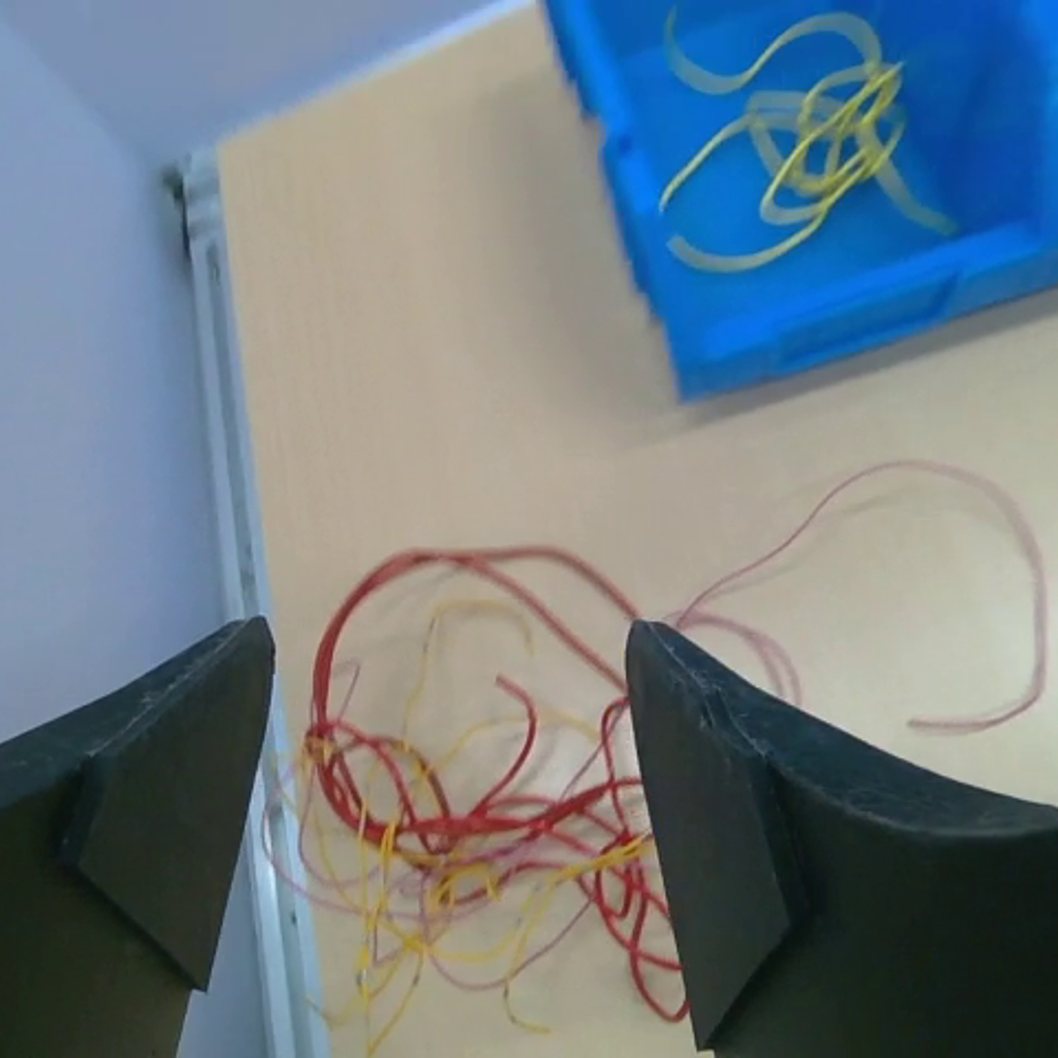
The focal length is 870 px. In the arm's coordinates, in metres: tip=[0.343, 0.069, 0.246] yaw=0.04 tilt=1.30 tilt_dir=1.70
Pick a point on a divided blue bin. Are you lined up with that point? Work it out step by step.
Divided blue bin: pixel (1039, 104)
Going straight down, the gripper lands at: (646, 786)
Gap right in the picture ≈ 0.167 m
Gap up in the picture ≈ 0.207 m
Picture right, in the arm's axes = (cos(yaw), sin(yaw)) = (cos(0.04), sin(0.04)) = (0.999, 0.040)
Picture up, in the arm's axes = (-sin(yaw), cos(yaw)) = (-0.040, 0.999)
Move = gap right * picture right + gap up * picture up = 0.167 * (0.999, 0.040) + 0.207 * (-0.040, 0.999) = (0.159, 0.213) m
Target = tip + move = (0.343, 0.069) + (0.159, 0.213) = (0.502, 0.282) m
Distance to move = sqrt(0.159^2 + 0.213^2) = 0.266 m
Lined up (within 0.02 m)? 0.266 >= 0.02, so no
